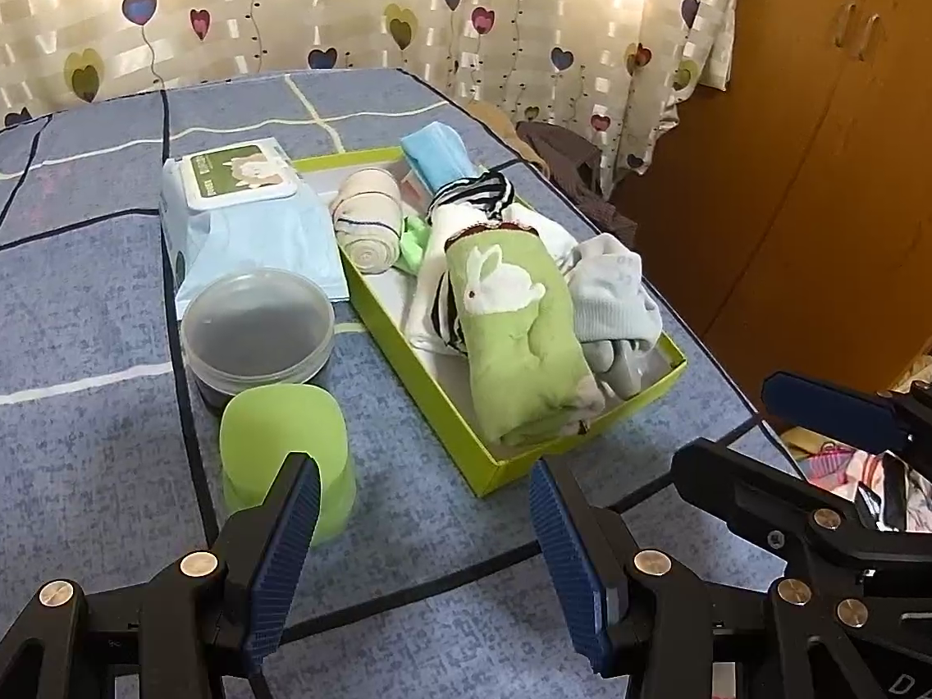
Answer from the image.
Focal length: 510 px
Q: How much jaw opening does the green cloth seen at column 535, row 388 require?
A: My estimate is 5.2 cm.
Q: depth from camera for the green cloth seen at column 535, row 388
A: Roughly 21.4 cm.
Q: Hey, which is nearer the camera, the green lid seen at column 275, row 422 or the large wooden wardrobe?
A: The green lid sits closer.
